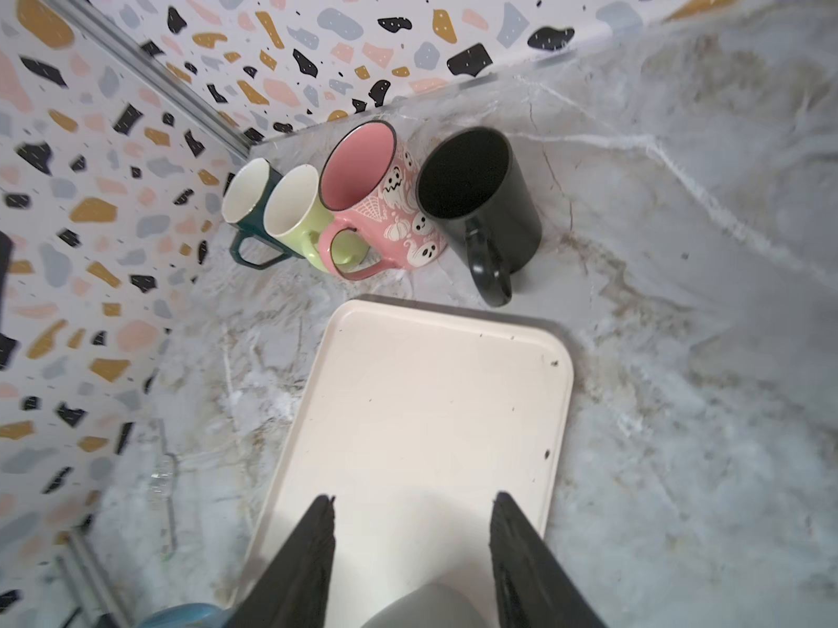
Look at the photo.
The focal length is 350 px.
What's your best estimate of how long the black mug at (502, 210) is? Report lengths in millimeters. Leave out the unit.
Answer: 121
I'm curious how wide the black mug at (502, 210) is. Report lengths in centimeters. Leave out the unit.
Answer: 6.8
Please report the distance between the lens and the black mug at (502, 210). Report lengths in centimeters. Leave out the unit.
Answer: 25.7
